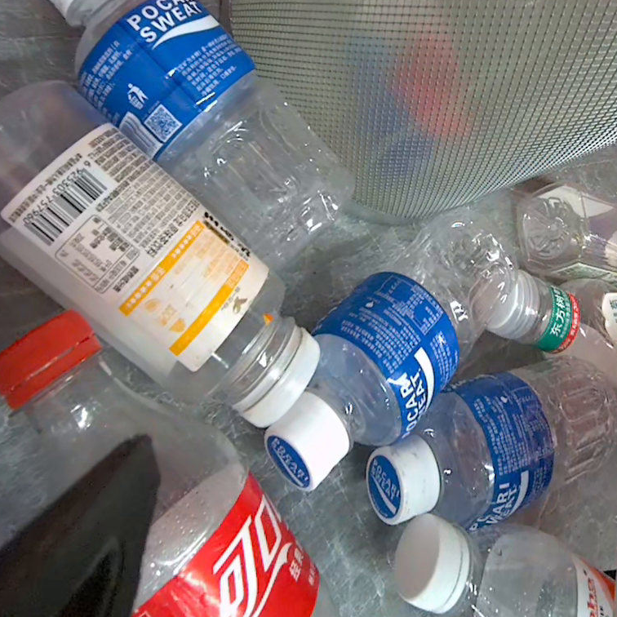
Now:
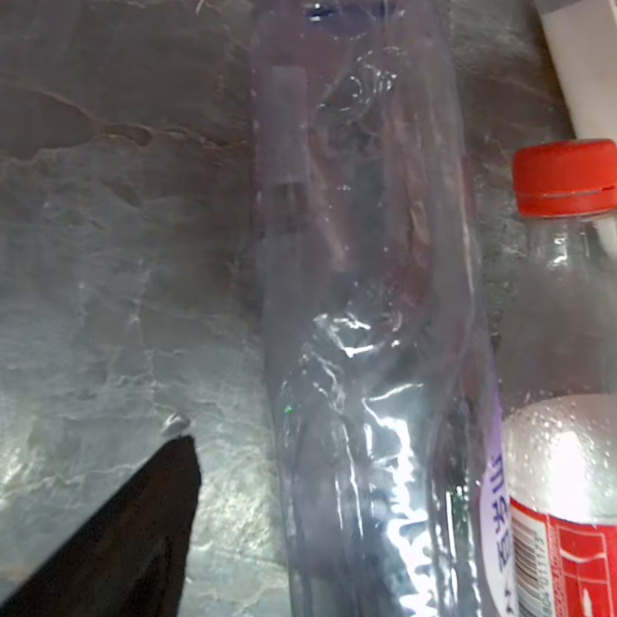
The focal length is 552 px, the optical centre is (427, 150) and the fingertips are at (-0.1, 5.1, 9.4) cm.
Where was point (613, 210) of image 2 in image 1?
[90, 356]
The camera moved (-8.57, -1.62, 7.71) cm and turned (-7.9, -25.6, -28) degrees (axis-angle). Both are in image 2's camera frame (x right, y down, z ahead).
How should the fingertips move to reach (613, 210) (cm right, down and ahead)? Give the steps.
Match in image 1: (90, 356)
Lens distortion: small
With the camera's turn undone = (90, 356) rotated by (7.9, 25.6, 28) degrees = (339, 155)
Shift in x = 339 - 613 = -274 px
Pixels from centre = 339 - 427 = -88 px
Depth = (focal length · move right - pixels from centre · move ahead) / shift = (552 · (-8.57) - (-88) · 7.71) / (-274) = (-4730.64 - (-678.48)) / (-274) = -4052.16 / (-274) = 14.8 cm
Right of the camera = (x - centre x) · depth / focal length = (613 - 427) · 14.8 / 552 = 5.0 cm
Down from the camera = (y - centre y) · depth / focal length = (210 - 150) · 14.8 / 552 = 1.6 cm
Offset = (right, down, depth) - fingertips = (5.0, 1.6, 14.8) - (-0.1, 5.1, 9.4) = (5.1, -3.5, 5.4) cm
Between the fingers? no
